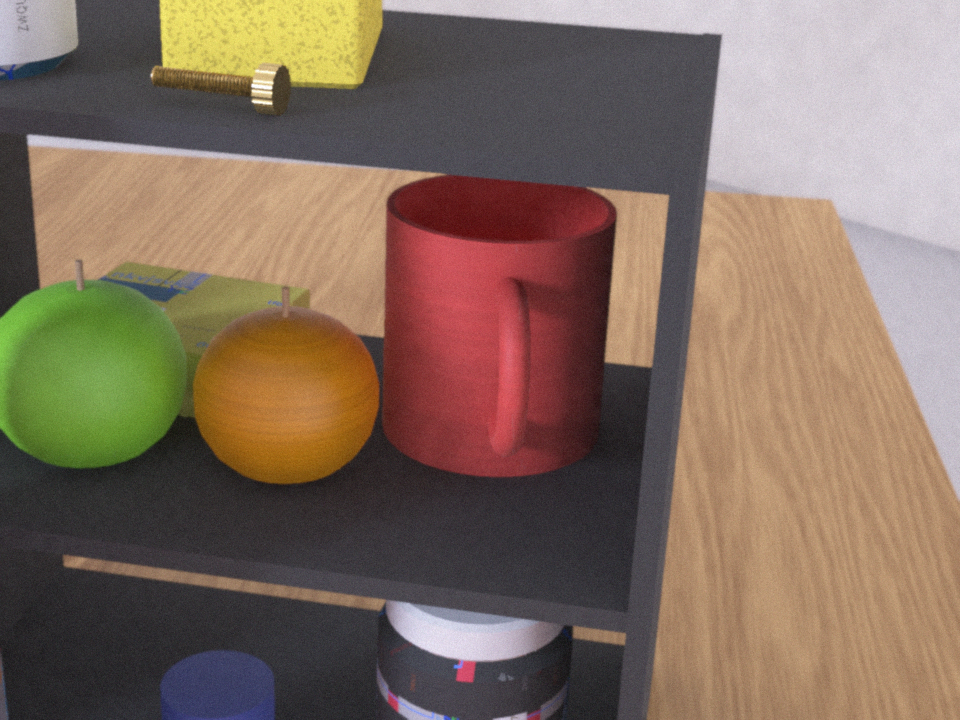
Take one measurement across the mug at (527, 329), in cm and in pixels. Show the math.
True size ≈ 7.8 cm
Edge pixels: (384, 318), (606, 336)
Size in pixels = √((606 - 384)² + (336 - 318)²) = 223 px
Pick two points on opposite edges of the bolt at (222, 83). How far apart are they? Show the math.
True size ≈ 4.1 cm
Edge pixels: (151, 75), (290, 91)
Size in pixels = √((290 - 151)² + (91 - 75)²) = 140 px
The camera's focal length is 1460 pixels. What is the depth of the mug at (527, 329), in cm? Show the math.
Distance = focal length × true size / size in pixels = 1460 × 7.8 / 223 = 51.1 cm
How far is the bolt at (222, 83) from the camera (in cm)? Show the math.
Distance = focal length × true size / size in pixels = 1460 × 4.1 / 140 = 42.8 cm
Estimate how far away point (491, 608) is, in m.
0.446
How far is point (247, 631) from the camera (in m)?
0.658
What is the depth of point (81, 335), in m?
0.473
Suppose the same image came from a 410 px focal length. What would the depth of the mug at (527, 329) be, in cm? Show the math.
Distance = focal length × true size / size in pixels = 410 × 7.8 / 223 = 14.3 cm
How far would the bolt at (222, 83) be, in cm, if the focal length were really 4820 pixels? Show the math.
Distance = focal length × true size / size in pixels = 4820 × 4.1 / 140 = 141.2 cm
